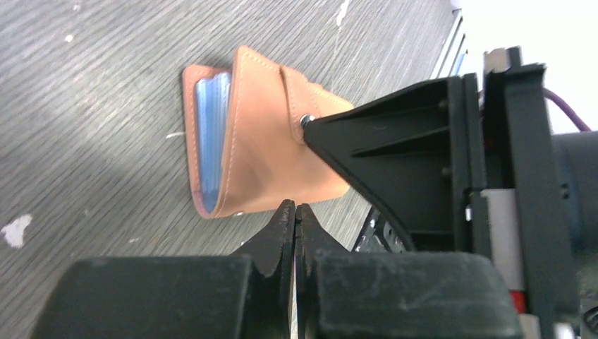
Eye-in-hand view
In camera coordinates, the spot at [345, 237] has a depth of 26 cm.
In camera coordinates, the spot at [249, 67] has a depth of 15 cm.
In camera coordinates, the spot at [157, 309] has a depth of 3 cm.
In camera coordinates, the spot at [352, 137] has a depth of 15 cm.
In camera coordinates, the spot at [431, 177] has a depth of 12 cm.
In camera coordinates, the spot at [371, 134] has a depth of 14 cm.
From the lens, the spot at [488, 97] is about 11 cm away.
